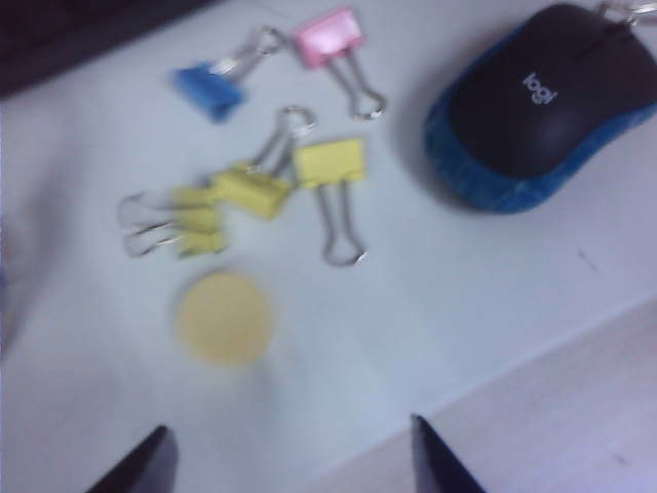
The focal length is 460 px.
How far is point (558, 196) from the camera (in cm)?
18.2
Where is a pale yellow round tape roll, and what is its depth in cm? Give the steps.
Pixel: (224, 319)
Endpoints: (219, 363), (229, 271)
Span in pixels = √((229 - 219)² + (363 - 271)²) = 93 px
Real span ≈ 3.3 cm
Distance = focal length · real span / span in pixels = 460 · 3.3 / 93 = 16.3 cm
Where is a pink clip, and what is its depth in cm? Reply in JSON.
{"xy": [329, 35], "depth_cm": 20.0}
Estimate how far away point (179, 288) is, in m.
0.18
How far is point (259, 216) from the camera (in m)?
0.19
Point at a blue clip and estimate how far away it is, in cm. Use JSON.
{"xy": [207, 89], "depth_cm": 19.5}
